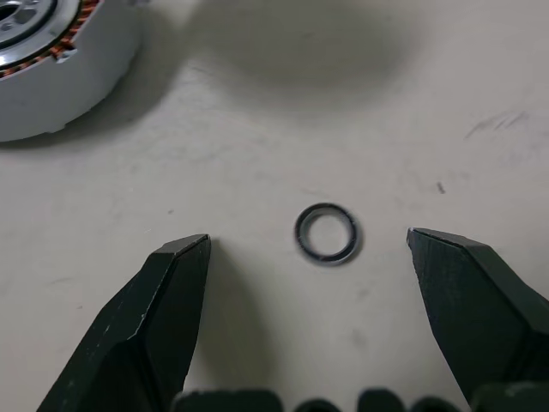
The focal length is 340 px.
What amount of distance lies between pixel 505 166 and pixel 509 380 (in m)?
0.079

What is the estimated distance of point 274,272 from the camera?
10.2 centimetres

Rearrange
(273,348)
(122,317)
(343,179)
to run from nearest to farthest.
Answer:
(122,317), (273,348), (343,179)

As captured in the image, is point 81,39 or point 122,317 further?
point 81,39

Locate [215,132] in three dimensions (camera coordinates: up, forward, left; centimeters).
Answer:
(2.8, 12.3, 2.1)

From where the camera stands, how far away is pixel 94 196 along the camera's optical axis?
11.3 cm

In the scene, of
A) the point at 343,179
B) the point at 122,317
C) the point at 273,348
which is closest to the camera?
the point at 122,317

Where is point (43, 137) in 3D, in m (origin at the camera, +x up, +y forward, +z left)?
(0.026, 0.123, 0.085)

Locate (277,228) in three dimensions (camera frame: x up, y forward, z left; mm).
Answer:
(-6, 107, -2)

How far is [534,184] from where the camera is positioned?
113 mm

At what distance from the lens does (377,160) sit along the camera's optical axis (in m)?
0.117

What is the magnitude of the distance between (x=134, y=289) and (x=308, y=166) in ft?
0.231

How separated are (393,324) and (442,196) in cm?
4.6

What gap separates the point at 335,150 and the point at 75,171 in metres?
0.092

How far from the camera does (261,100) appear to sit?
0.128m

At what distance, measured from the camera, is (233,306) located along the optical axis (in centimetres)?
9.8

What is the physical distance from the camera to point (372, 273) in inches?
3.98

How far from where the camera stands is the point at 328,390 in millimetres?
89

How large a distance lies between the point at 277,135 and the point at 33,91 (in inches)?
3.22

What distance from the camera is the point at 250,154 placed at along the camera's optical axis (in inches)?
4.68

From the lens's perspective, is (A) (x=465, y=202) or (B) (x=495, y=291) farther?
(A) (x=465, y=202)

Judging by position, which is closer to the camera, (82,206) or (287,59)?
(82,206)

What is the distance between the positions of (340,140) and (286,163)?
0.021m
